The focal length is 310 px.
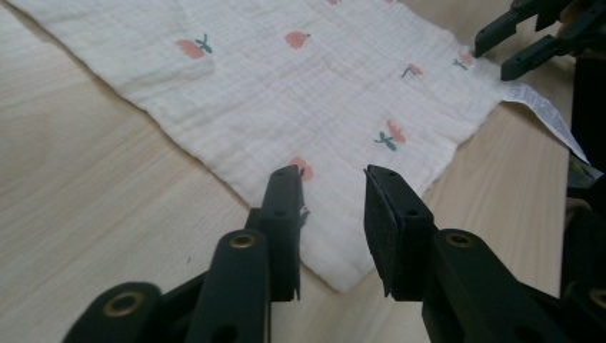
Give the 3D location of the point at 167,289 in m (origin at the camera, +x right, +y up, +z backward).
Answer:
(-0.051, -0.044, -0.115)

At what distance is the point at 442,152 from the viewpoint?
20.5 cm

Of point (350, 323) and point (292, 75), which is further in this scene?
point (292, 75)

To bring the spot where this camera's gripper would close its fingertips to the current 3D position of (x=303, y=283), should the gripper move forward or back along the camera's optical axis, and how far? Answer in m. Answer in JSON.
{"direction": "forward", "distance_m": 0.019}

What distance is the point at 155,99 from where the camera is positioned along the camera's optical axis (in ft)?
0.518

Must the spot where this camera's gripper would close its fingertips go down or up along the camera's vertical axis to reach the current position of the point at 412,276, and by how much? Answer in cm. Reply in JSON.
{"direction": "down", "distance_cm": 1.9}

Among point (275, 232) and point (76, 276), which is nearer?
point (275, 232)

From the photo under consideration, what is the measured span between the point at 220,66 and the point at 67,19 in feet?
0.276

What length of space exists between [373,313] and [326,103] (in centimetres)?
12.2

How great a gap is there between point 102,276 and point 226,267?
7.8 centimetres

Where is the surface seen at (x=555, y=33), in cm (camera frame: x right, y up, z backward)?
(32.8, 18.0, -40.1)

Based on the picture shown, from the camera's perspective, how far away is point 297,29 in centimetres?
22.9

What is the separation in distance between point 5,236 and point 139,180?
4.7 centimetres

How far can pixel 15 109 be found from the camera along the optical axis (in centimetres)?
13.4

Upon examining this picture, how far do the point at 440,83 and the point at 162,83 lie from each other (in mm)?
206

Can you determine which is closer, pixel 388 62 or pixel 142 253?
pixel 142 253

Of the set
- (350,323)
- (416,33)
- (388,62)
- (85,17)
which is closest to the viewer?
(350,323)

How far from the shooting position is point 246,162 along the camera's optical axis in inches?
6.07

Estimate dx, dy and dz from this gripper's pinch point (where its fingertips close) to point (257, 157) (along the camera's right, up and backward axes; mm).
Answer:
(-33, 14, -44)

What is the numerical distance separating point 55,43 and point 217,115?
0.294ft

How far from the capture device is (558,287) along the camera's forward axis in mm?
174

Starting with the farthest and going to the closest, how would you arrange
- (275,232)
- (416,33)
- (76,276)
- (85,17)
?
(416,33) → (85,17) → (76,276) → (275,232)

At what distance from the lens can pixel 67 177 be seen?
0.412 ft

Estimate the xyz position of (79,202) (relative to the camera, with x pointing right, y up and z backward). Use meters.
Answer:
(-0.089, -0.012, -0.122)

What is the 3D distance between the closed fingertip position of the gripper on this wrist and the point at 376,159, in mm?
79

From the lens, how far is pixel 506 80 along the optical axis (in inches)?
10.59

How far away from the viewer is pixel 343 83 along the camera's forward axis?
0.694 ft
